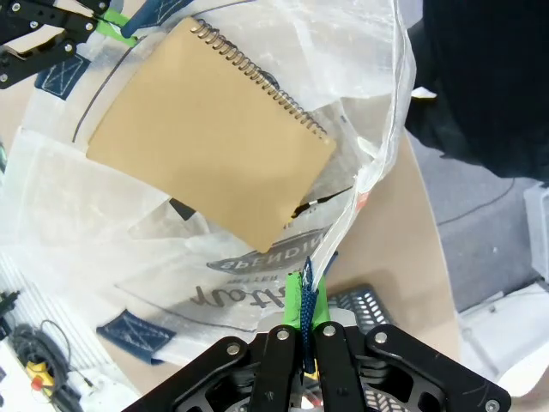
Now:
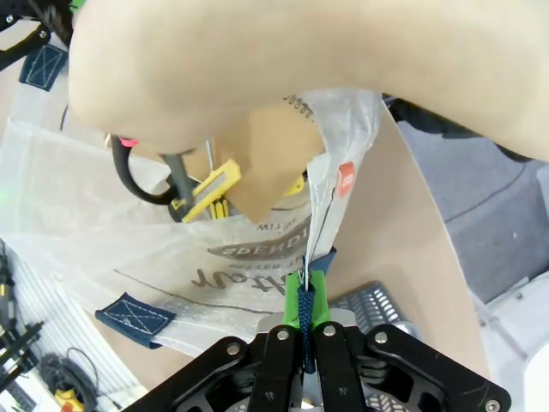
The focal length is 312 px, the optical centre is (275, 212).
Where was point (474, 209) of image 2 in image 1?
[458, 219]
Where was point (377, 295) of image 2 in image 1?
[368, 299]
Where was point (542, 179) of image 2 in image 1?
[528, 199]
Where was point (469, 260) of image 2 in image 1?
[447, 268]
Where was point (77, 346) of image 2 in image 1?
[52, 319]
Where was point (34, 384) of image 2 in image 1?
[5, 354]
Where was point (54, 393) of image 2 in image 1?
[25, 365]
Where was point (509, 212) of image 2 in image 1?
[492, 226]
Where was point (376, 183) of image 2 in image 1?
[378, 188]
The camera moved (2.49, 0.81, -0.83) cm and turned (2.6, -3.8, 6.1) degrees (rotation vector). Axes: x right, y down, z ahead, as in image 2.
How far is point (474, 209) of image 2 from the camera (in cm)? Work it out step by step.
In image 1: (458, 219)
Lens distortion: too large to triangulate
Estimated depth ≈ 128.0 cm
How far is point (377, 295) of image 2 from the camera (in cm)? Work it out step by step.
In image 1: (368, 299)
Lens distortion: too large to triangulate
Estimated depth ≈ 39.7 cm
